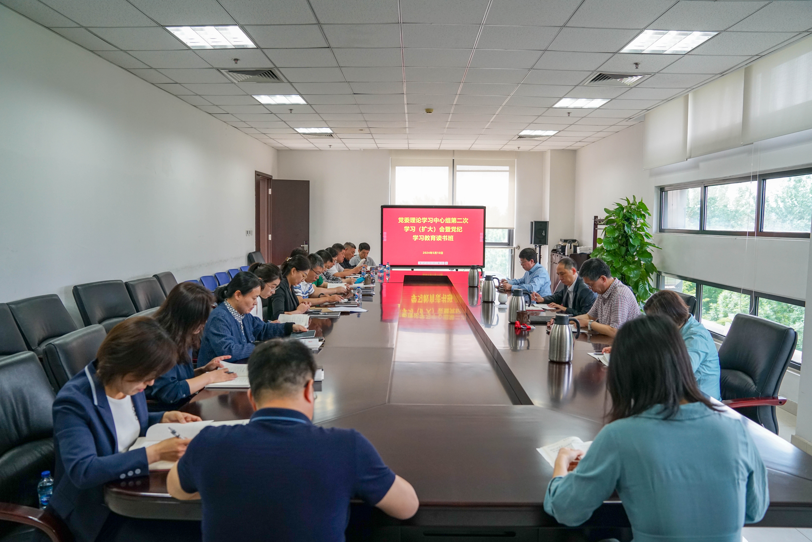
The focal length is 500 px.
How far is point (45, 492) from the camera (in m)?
1.614
